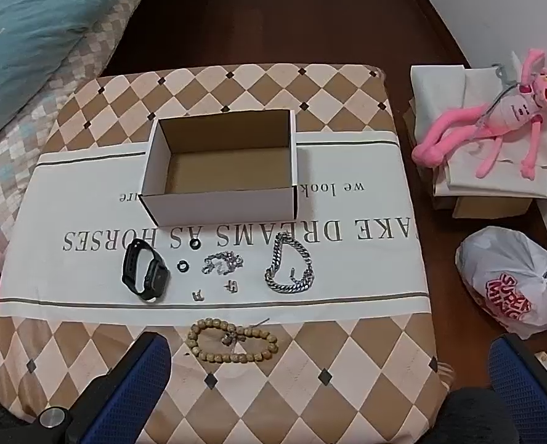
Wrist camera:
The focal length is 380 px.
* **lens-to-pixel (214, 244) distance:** 0.452 m
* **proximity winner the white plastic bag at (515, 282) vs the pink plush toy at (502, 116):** the white plastic bag
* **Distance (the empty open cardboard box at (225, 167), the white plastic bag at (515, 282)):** 0.619 m
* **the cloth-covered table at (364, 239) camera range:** 0.444 m
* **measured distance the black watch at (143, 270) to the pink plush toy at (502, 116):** 0.853 m
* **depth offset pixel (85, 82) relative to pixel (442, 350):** -0.156 m
